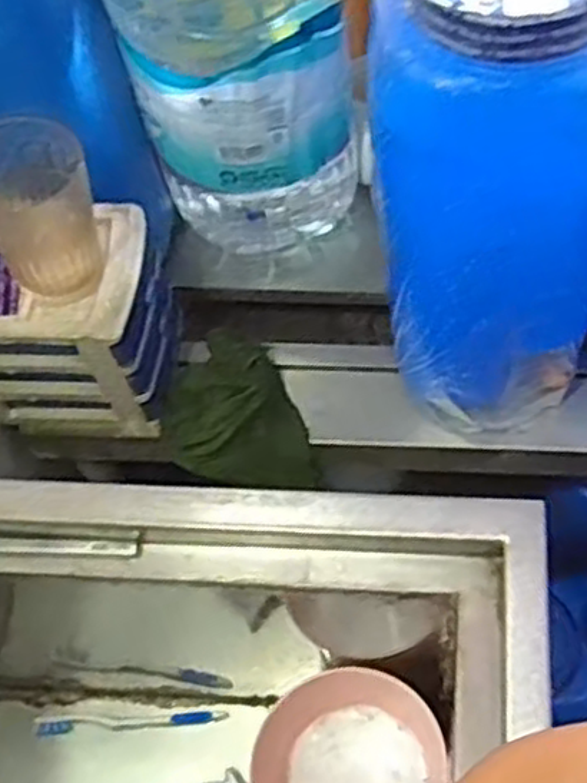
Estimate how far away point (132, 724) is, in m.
0.88
